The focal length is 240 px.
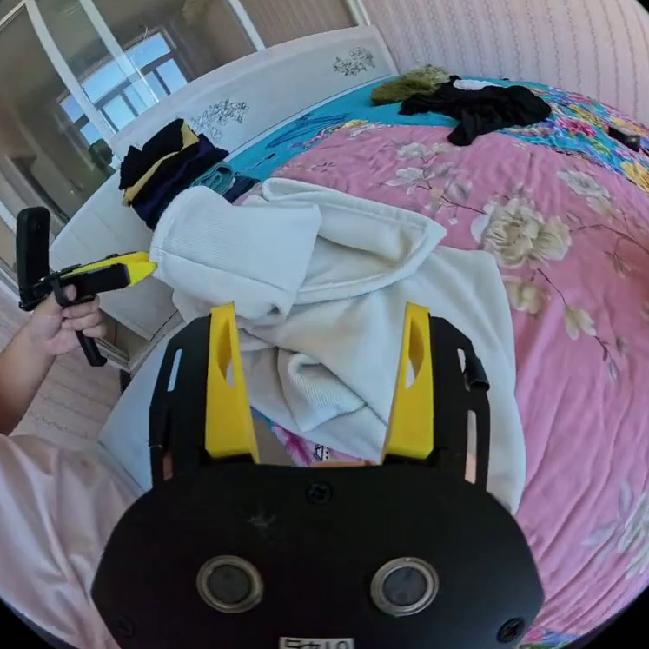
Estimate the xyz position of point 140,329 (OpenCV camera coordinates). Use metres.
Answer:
(-1.128, 0.055, 1.246)

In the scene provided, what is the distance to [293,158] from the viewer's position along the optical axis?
2.363 ft

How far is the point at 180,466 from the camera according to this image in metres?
0.05

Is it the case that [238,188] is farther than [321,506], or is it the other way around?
[238,188]

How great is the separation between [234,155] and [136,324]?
111.4 cm

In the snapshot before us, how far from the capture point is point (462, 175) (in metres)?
0.39

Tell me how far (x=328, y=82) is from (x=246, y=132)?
596 mm

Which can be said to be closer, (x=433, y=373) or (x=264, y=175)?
(x=433, y=373)

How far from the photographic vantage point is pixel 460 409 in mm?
68

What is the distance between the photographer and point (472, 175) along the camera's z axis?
0.38 metres

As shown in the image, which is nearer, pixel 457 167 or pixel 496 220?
pixel 496 220

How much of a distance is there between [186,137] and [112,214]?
701 millimetres

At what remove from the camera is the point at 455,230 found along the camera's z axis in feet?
1.11

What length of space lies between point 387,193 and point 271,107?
40.48 inches

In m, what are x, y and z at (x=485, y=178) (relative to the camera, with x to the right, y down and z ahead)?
(0.320, -0.278, 0.361)

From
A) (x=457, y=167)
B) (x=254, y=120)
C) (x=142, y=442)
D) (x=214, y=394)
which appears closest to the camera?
(x=214, y=394)

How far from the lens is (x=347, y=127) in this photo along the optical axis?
2.414ft

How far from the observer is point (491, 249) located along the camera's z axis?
0.967 feet

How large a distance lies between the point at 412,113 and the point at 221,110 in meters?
0.85

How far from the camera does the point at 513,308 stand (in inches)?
9.44

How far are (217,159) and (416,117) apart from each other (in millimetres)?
680

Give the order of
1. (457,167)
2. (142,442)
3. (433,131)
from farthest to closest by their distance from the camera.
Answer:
(433,131) > (457,167) > (142,442)

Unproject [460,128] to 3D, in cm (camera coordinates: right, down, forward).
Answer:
(36.7, -50.7, 44.9)
